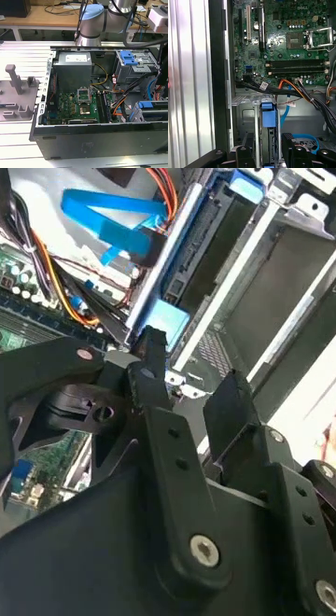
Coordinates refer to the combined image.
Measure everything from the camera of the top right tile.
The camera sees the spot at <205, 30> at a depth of 39.3 centimetres.
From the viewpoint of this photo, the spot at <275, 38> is 36.0 centimetres away.
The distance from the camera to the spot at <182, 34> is 39.7 centimetres.
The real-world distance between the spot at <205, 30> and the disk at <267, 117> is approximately 30.6 centimetres.
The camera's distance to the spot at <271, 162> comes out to 23.1 centimetres.
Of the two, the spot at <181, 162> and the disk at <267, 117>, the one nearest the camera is the disk at <267, 117>.
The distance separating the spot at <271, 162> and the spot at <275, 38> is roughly 28.4 centimetres.
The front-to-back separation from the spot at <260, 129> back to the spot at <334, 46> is 9.5 centimetres.
